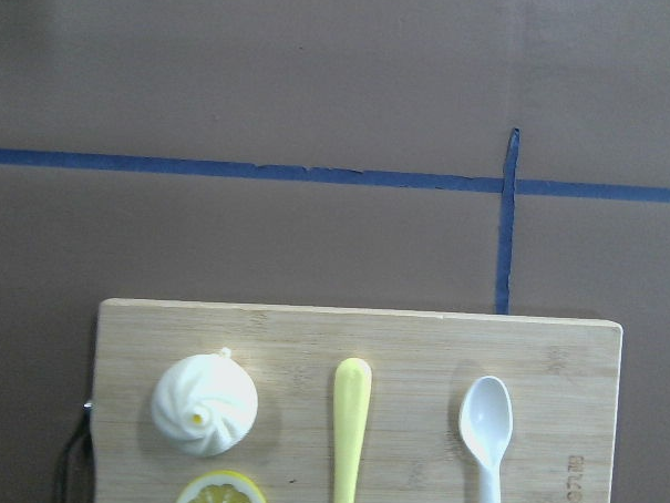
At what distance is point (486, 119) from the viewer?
13.61 inches

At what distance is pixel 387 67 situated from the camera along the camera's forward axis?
0.34 m

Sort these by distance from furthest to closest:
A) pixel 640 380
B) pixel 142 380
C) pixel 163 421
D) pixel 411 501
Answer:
pixel 640 380 > pixel 411 501 > pixel 142 380 > pixel 163 421

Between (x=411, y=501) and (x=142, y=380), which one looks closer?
(x=142, y=380)

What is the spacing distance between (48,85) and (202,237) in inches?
5.27

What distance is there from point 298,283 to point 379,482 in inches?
5.40

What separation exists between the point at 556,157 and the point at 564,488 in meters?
0.22

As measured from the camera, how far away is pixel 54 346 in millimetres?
318

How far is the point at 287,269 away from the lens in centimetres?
33.4

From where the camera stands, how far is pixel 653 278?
35.3 centimetres

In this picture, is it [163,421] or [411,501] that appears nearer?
[163,421]

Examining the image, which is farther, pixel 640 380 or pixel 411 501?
pixel 640 380

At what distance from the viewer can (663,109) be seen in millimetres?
354

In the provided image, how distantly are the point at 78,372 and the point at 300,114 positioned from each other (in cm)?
21.5

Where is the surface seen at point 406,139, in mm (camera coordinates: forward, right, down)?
(342, 48, -74)

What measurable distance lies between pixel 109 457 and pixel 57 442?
0.134 ft

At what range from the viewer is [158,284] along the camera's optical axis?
323 millimetres

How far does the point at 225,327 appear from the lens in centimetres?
31.9

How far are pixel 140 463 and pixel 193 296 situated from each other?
10.4 cm

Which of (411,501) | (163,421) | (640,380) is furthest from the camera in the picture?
(640,380)

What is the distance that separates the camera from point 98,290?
0.32 m

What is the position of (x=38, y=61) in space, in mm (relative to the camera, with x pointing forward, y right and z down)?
(319, -185, -119)

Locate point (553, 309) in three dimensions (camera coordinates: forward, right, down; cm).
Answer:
(34.8, 14.7, 3.9)
